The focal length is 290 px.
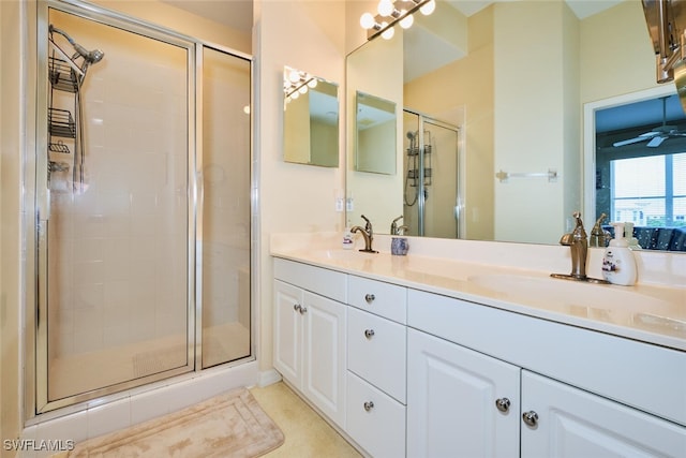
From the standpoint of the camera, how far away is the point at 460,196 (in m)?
1.57

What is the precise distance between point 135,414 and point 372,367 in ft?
4.17

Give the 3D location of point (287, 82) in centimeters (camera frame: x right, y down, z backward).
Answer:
(-36, -95, -189)

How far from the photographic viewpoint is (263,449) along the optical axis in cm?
130

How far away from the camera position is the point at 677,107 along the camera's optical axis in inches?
37.2

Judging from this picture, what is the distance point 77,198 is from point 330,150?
1734 millimetres

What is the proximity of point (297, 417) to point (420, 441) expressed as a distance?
2.63ft

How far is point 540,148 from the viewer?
1.27 metres

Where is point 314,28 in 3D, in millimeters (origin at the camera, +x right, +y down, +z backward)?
(-197, -1390, -2025)

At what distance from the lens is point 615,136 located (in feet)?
3.55

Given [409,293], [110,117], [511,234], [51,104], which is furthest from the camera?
[110,117]

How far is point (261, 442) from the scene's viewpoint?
1.34 m

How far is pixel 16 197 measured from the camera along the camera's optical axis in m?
1.21

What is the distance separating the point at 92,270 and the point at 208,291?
85cm

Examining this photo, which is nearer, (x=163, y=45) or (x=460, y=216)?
(x=460, y=216)

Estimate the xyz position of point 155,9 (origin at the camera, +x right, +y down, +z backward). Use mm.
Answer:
(-1390, -1633, -2170)

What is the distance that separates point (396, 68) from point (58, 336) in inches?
108

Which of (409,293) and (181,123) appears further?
(181,123)

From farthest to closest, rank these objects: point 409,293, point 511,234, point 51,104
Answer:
point 51,104
point 511,234
point 409,293

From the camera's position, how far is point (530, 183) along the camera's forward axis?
51.7 inches

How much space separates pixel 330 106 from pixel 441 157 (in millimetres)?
902

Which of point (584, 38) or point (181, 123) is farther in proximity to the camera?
point (181, 123)

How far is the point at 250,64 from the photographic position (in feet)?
6.14
